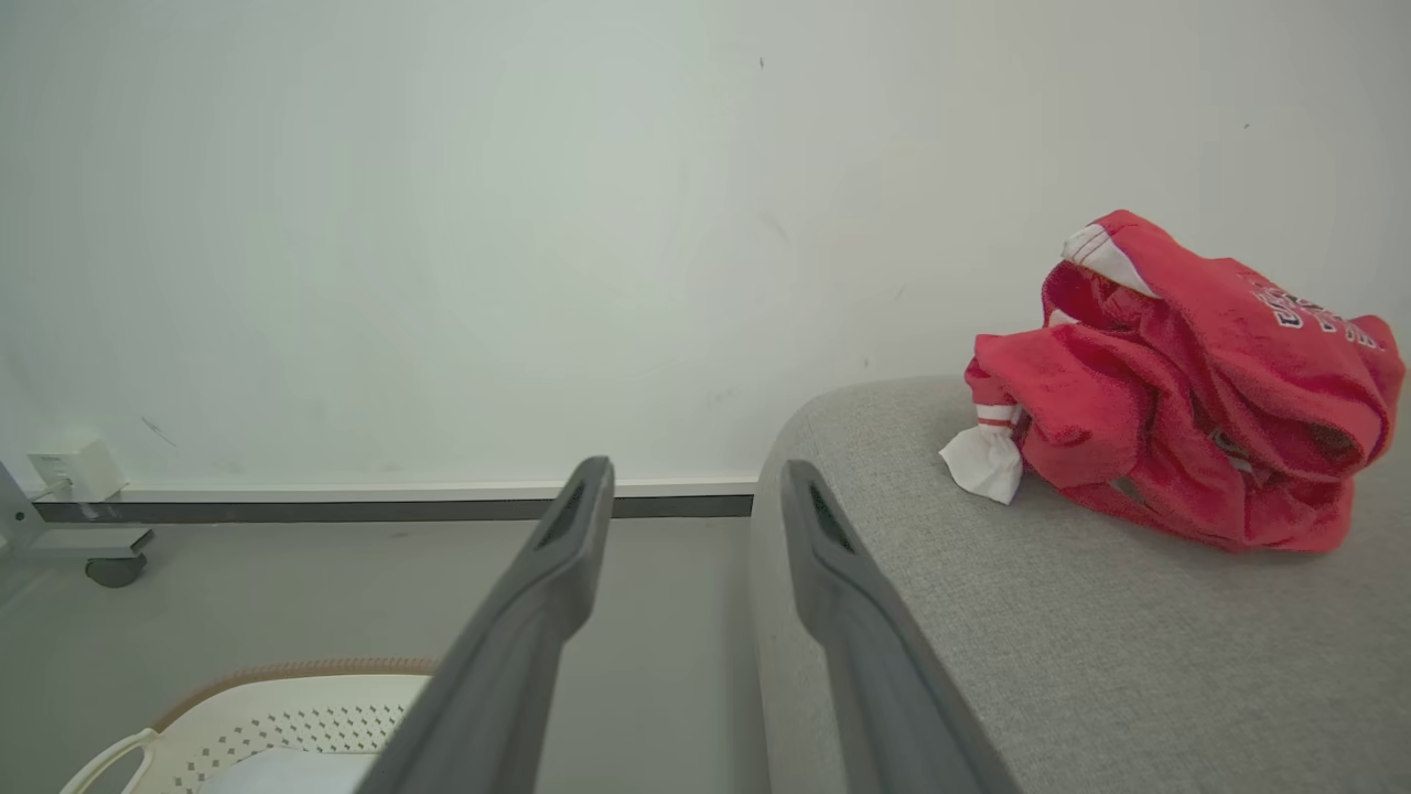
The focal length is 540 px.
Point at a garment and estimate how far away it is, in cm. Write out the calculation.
Location: (1193, 398)
Opposite edges: (1142, 524), (1223, 259)
Size in the image = √((1223 - 1142)² + (524 - 259)²) = 277 px
Physical size ≈ 13.2 cm
Depth = focal length × physical size / size in the image = 540 × 13.2 / 277 = 25.7 cm
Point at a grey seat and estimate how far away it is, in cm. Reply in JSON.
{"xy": [1169, 665], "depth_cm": 21.0}
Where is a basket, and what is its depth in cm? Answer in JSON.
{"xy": [321, 707], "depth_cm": 47.2}
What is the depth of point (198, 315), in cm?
68.0
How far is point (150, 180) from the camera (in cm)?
59.6
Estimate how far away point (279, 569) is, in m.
0.769
